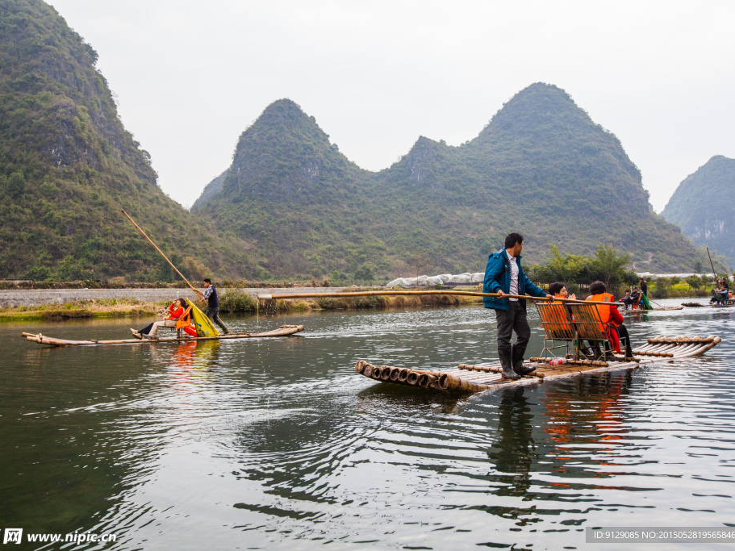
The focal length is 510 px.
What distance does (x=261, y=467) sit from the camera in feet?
15.9

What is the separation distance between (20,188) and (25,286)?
28301 mm

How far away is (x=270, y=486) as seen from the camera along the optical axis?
4.39 metres

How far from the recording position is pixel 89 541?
3.52 m

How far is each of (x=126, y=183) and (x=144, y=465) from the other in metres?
71.9

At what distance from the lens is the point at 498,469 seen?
15.3ft

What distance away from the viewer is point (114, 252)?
5349cm

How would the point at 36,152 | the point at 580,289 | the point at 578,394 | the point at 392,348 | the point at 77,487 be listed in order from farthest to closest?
1. the point at 36,152
2. the point at 580,289
3. the point at 392,348
4. the point at 578,394
5. the point at 77,487

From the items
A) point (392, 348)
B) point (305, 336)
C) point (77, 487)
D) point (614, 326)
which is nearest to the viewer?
point (77, 487)

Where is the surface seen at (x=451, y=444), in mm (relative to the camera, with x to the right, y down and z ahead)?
(872, 1765, 5324)

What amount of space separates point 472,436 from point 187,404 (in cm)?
423

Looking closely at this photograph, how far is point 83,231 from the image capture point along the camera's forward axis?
54208 millimetres

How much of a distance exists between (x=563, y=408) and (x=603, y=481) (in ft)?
8.35

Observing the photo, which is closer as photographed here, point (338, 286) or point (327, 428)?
point (327, 428)

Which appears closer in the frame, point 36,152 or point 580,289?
point 580,289

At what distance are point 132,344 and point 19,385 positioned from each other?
607 cm

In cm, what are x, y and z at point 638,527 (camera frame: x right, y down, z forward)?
(188, 175, 358)

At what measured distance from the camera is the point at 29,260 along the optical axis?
49.8 m

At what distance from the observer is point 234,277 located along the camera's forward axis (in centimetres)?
6864

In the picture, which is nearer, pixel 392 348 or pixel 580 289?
pixel 392 348

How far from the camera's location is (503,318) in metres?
7.73

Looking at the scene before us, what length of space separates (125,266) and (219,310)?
2911 centimetres

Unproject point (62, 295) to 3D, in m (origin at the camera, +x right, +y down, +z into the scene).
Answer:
(-18.57, 1.23, 30.70)
